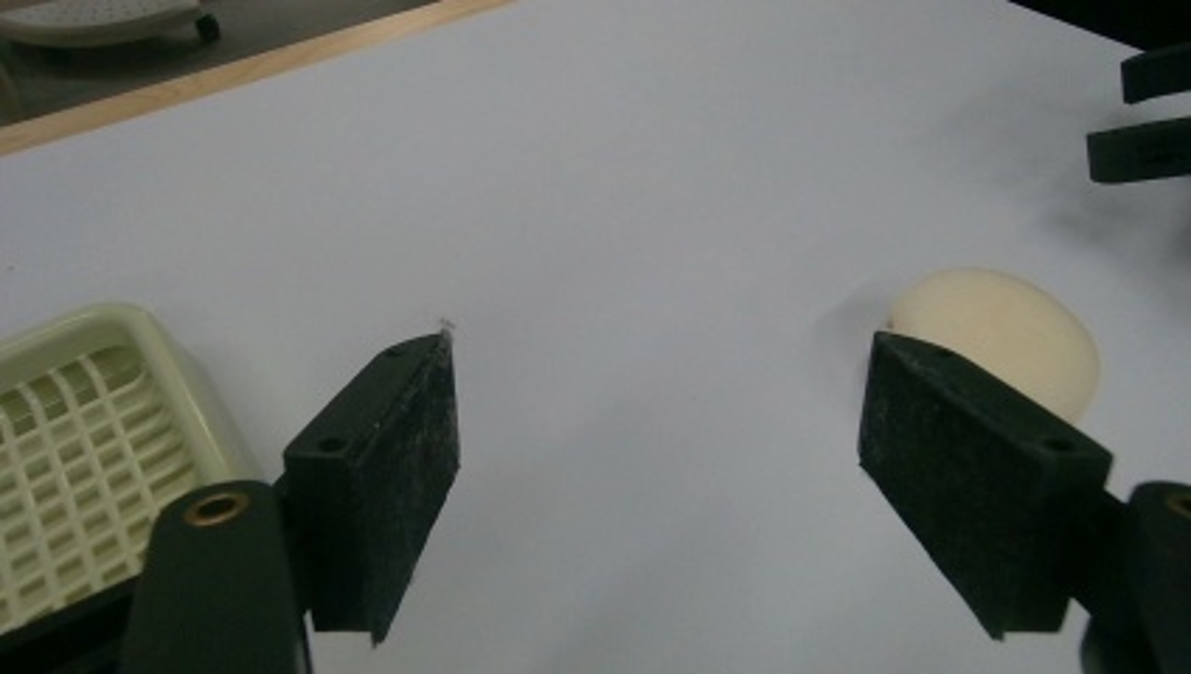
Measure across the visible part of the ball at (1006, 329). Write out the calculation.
Real span ≈ 6.7 cm
Edge pixels: (913, 283), (1096, 375)
Apparent span = √((1096 - 913)² + (375 - 283)²) = 205 px
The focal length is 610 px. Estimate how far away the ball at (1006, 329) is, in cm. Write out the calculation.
Depth = focal length · real span / apparent span = 610 · 6.7 / 205 = 19.9 cm
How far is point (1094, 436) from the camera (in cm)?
21.6
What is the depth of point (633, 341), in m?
0.238
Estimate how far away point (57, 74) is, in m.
1.413
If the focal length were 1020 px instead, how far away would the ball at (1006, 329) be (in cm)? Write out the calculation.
Depth = focal length · real span / apparent span = 1020 · 6.7 / 205 = 33.3 cm
